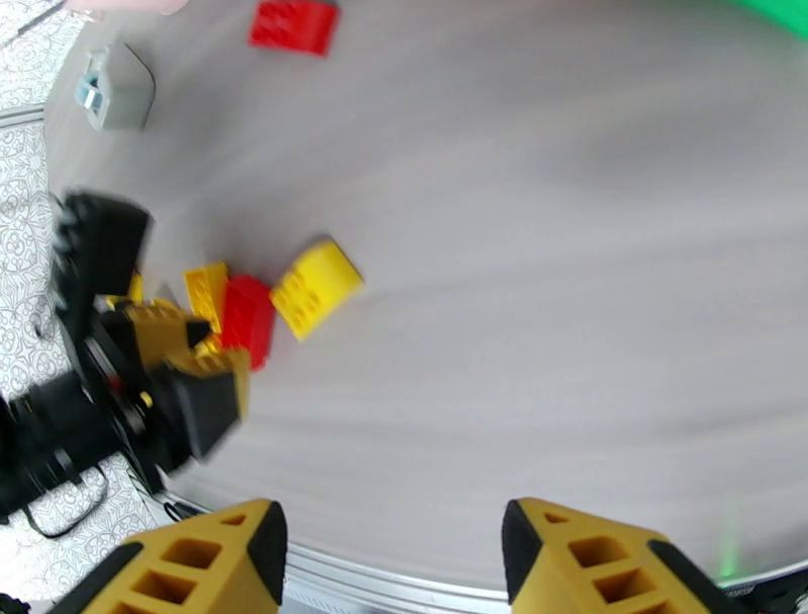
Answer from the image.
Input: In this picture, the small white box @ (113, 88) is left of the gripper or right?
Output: left
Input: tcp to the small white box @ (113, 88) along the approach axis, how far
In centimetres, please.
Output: 25
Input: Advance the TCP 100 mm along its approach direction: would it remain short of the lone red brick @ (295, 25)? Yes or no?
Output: Yes
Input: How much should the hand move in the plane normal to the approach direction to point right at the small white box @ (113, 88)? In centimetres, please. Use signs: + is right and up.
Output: -24, 14
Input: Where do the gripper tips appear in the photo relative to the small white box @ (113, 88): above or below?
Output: Below
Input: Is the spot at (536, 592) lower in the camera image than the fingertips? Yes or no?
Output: Yes
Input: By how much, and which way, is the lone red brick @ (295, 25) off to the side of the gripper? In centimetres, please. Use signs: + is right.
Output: -6
